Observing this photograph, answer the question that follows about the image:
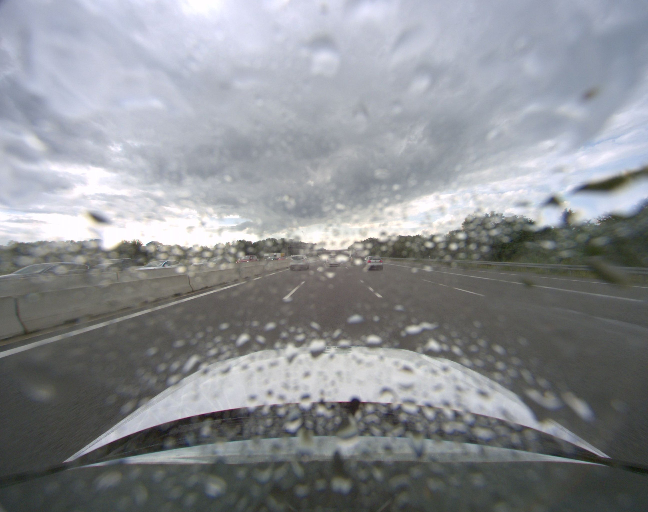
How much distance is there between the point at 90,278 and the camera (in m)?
11.0

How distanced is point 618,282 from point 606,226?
50.5 feet

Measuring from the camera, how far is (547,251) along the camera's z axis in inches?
1289

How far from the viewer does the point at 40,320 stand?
538 centimetres

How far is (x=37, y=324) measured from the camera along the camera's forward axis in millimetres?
5290

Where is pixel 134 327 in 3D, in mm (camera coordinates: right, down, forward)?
(-4308, 1605, 5386)

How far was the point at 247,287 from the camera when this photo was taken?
12162 millimetres

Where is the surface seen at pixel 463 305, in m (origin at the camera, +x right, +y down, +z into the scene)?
(3.92, 1.48, 7.07)

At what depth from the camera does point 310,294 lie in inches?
385

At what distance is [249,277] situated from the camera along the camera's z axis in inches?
706

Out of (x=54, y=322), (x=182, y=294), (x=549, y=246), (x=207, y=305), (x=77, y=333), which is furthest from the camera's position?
(x=549, y=246)

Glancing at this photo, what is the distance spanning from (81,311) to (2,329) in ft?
4.99

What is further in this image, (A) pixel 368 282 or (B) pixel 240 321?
(A) pixel 368 282

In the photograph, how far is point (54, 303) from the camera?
18.9 feet

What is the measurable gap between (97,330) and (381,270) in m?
21.3

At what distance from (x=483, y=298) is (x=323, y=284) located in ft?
23.6

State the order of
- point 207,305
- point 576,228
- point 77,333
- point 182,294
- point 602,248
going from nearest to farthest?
point 77,333 → point 207,305 → point 182,294 → point 602,248 → point 576,228

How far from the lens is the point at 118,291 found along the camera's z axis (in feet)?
24.5

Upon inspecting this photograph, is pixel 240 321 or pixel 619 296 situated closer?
pixel 240 321

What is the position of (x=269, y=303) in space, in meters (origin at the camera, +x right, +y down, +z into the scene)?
(-1.97, 1.60, 8.06)

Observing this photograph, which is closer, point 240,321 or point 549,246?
point 240,321

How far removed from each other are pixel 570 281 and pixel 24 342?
785 inches

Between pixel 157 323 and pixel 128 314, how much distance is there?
61.1 inches
